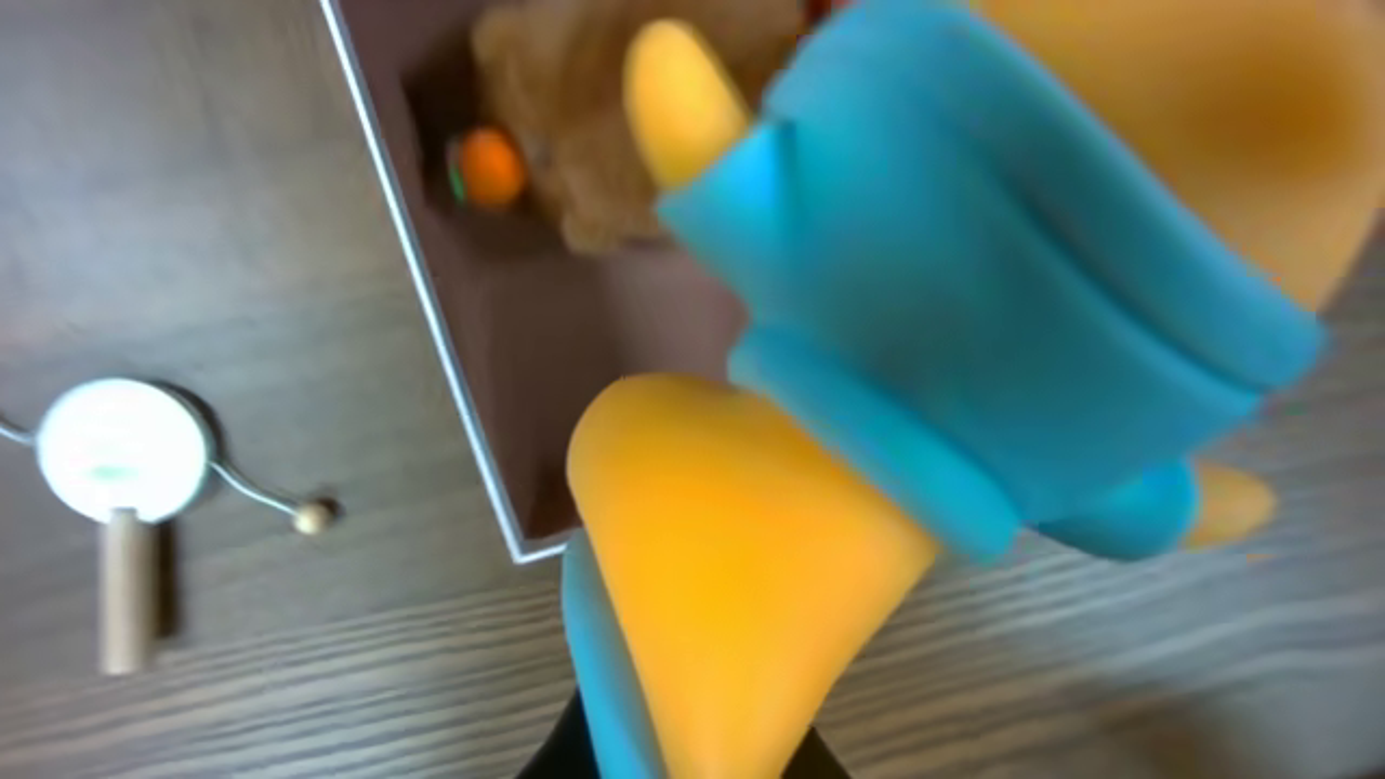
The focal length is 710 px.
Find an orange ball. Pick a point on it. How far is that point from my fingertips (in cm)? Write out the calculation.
Where the fingertips would meet: pixel (686, 638), depth ~ 9.5 cm
Orange ball: pixel (487, 161), depth ~ 20.8 cm
Forward = object depth - fingertip depth = 20.8 - 9.5 = 11.3 cm
Right of the fingertips ~ -6.0 cm
Down from the fingertips ~ -10.2 cm
Straight-line distance = sqrt(forward**2 + right**2 + down**2) = sqrt(11.3**2 + (-6.0)**2 + (-10.2)**2) = 16.4 cm
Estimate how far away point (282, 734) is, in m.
0.272
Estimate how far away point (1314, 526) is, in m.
0.329
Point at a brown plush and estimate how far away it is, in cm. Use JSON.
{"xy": [550, 44], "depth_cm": 19.2}
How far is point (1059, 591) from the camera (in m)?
0.312
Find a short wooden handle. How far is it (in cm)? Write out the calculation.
Location: (126, 539)
Edges: (126, 509), (126, 674)
Span in pixels = 674 - 509 = 165 px
True span ~ 5.8 cm
Distance from the camera = focal length * true span / span in pixels = 710 * 5.8 / 165 = 25.0 cm
